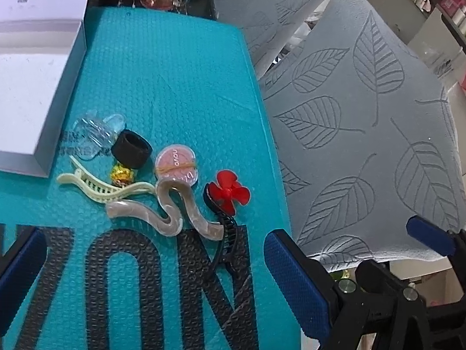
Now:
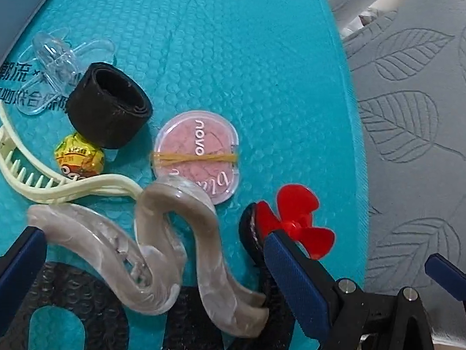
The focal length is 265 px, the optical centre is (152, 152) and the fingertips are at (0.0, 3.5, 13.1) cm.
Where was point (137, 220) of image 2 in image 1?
[159, 195]
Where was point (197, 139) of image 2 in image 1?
[174, 158]
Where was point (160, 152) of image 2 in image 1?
[158, 167]
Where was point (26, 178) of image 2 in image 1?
[99, 190]
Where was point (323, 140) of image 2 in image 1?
[246, 147]
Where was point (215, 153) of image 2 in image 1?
[184, 163]
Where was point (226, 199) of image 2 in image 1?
[193, 184]
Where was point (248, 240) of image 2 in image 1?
[209, 202]
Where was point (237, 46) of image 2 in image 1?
[190, 103]
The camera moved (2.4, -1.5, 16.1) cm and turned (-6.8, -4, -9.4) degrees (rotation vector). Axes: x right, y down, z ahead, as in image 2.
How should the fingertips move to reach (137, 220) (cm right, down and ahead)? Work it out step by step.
Match in image 1: (159, 195)
Lens distortion: small
Without the rotation = (159, 195) rotated by (6.8, 4, 9.4) degrees = (173, 165)
Parallax in y = 165 - 220 = -55 px
Pixels from centre = 165 - 152 = 13 px
Depth = (focal length × move down - pixels from centre × move ahead) / parallax = (265 × (-1.5) - 13 × 16.1) / (-55) = (-397.5 - 209.3) / (-55) = -606.8 / (-55) = 11.0 cm
Right of the camera = (x - centre x) × depth / focal length = (137 - 152) × 11.0 / 265 = -0.6 cm
Down from the camera = (y - centre y) × depth / focal length = (220 - 152) × 11.0 / 265 = 2.8 cm
Offset = (right, down, depth) - fingertips = (-0.6, 2.8, 11.0) - (0.0, 3.5, 13.1) = (-0.6, -0.7, -2.1) cm
Would closing now pinch that exact spot? maybe
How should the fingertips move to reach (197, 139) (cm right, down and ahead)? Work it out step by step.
Match in image 1: (174, 158)
Lens distortion: small
Without the rotation = (174, 158) rotated by (6.8, 4, 9.4) degrees = (194, 132)
Parallax in y = 132 - 139 = -7 px, too small to triangulate
Depth by eye ≈ 14.9 cm
Right of the camera = (x - centre x) × depth / focal length = (197 - 152) × 14.9 / 265 = 2.5 cm
Down from the camera = (y - centre y) × depth / focal length = (139 - 152) × 14.9 / 265 = -0.7 cm
Offset = (right, down, depth) - fingertips = (2.5, -0.7, 14.9) - (0.0, 3.5, 13.1) = (2.5, -4.2, 1.8) cm
Would closing now pinch that exact spot? no
